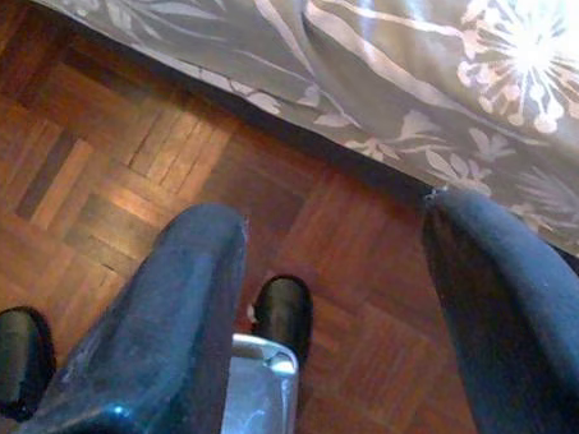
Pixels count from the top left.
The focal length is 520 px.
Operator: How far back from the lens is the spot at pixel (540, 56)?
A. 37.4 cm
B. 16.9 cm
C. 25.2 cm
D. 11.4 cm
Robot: C
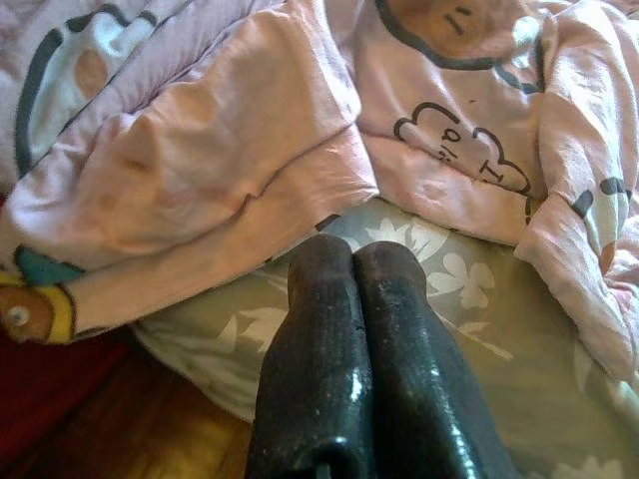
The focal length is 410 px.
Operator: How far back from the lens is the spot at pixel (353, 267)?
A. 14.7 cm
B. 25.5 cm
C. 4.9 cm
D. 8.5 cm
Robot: D
